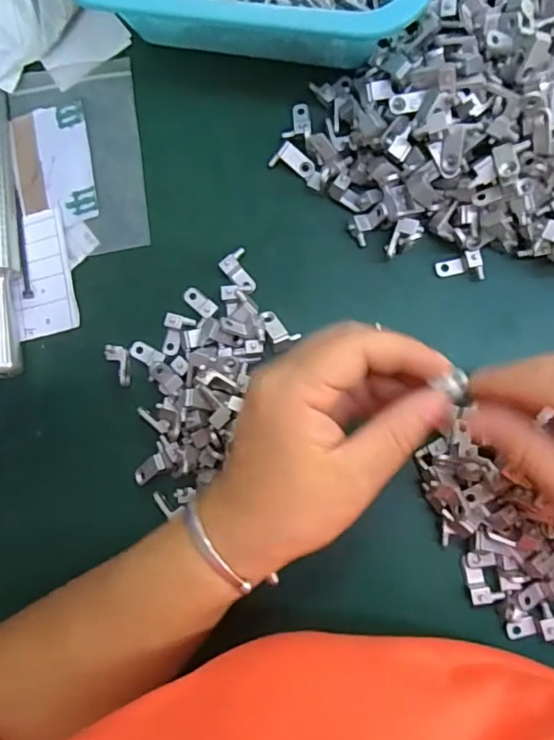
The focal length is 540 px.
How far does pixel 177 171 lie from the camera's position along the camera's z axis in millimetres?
320

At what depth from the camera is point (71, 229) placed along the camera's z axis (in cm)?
32.3

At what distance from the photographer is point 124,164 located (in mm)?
323

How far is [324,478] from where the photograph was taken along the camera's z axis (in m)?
0.208

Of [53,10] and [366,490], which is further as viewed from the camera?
[53,10]

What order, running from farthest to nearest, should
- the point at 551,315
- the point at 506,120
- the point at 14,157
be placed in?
the point at 14,157, the point at 551,315, the point at 506,120

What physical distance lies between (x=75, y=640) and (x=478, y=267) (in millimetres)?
271

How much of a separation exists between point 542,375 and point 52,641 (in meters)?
0.234

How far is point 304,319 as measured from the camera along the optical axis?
0.306 meters

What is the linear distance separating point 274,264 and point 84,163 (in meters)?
0.132

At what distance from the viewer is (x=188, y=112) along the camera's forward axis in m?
0.321

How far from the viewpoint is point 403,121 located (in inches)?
11.38

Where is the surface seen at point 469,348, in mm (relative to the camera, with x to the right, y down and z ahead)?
(107, -12, 297)

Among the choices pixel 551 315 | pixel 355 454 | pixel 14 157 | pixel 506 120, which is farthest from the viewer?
pixel 14 157

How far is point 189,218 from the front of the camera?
31.7cm

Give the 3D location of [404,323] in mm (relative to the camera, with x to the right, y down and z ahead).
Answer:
(72, -27, 304)

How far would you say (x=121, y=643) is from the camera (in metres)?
0.231

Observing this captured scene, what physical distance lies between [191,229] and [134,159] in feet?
0.188

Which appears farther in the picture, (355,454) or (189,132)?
(189,132)

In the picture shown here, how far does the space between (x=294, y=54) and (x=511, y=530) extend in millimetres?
281

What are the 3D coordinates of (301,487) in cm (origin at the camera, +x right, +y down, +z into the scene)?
(0.9, 4.5, 20.5)

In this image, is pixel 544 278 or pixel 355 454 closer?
pixel 355 454

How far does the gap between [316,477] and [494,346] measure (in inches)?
5.86
